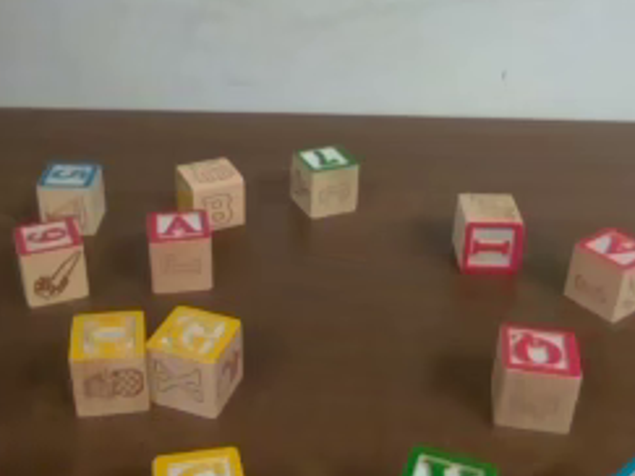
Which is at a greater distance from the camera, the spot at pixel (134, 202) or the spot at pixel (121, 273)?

the spot at pixel (134, 202)

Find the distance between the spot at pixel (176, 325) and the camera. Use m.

0.355m

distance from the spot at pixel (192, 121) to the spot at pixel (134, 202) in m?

0.121m

